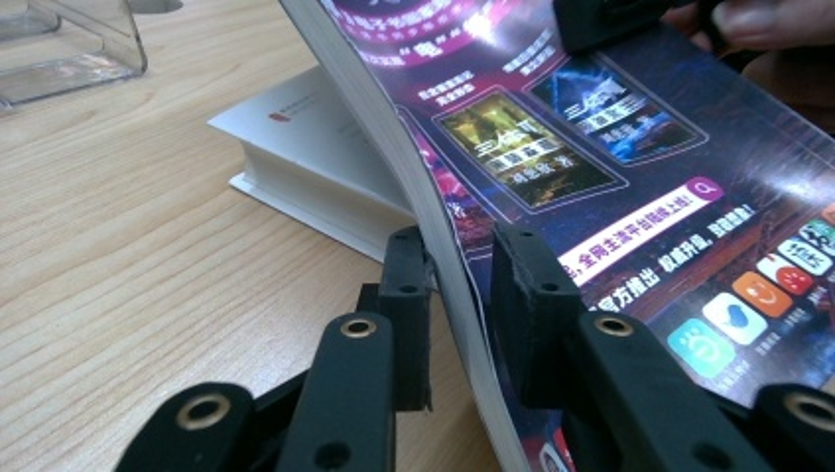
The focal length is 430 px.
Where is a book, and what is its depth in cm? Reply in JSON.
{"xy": [318, 172], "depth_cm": 15.8}
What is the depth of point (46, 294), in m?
0.150
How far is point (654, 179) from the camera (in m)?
0.148
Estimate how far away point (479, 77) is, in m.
0.182
